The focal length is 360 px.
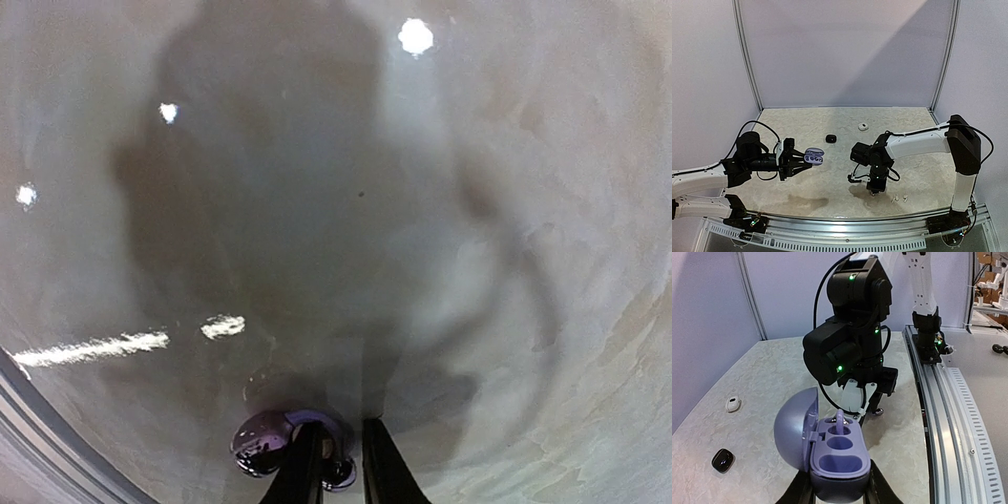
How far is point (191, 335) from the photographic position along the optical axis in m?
0.077

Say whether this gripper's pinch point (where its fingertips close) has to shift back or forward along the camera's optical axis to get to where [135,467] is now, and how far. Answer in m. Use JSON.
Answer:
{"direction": "forward", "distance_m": 0.021}

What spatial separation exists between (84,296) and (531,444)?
14.7cm

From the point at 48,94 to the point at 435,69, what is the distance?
0.074 m

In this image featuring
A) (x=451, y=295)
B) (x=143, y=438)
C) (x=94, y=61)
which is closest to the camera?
(x=94, y=61)

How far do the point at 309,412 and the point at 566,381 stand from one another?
75 mm

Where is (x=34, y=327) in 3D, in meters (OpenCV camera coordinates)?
(-0.092, 0.023, 0.080)

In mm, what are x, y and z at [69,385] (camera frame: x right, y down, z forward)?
(-90, 45, 91)

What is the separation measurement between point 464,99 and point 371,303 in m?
0.043

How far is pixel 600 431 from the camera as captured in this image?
0.103m

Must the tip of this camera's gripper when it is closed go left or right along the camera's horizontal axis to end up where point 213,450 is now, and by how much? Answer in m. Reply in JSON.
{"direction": "left", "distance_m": 0.043}

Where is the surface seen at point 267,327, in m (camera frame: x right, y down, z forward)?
(-0.015, 0.017, 0.076)

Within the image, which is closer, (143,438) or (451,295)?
(451,295)

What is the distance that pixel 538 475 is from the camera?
0.381 feet

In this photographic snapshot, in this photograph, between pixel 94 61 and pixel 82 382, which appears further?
pixel 82 382

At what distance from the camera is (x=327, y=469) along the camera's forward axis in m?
0.089

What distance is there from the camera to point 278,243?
0.066 meters

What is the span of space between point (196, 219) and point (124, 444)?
0.105m

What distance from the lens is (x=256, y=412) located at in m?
0.090

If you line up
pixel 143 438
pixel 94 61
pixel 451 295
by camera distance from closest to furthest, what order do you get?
1. pixel 94 61
2. pixel 451 295
3. pixel 143 438

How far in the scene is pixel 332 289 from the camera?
0.071 metres

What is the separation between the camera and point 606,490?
0.140 metres

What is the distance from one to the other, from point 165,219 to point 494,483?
150 mm

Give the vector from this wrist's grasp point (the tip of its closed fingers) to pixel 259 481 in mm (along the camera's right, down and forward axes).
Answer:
(-30, 32, 18)

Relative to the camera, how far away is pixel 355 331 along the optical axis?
0.076 metres

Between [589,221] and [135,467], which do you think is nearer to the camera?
[589,221]

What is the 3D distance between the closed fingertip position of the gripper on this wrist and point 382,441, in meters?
0.020
